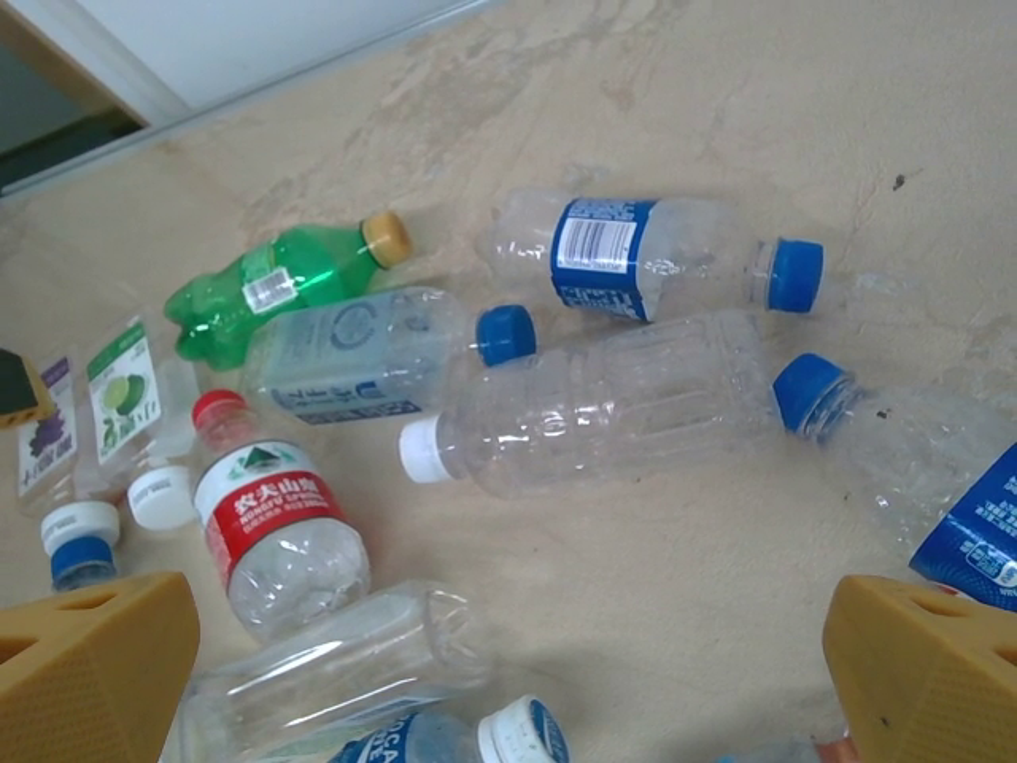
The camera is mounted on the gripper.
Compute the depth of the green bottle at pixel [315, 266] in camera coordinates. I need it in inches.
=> Roughly 14.2 inches.
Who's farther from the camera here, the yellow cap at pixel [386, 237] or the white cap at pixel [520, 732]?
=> The yellow cap.
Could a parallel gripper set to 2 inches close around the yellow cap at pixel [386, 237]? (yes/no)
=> Yes.
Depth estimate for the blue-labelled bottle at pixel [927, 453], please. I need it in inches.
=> Roughly 7.7 inches.
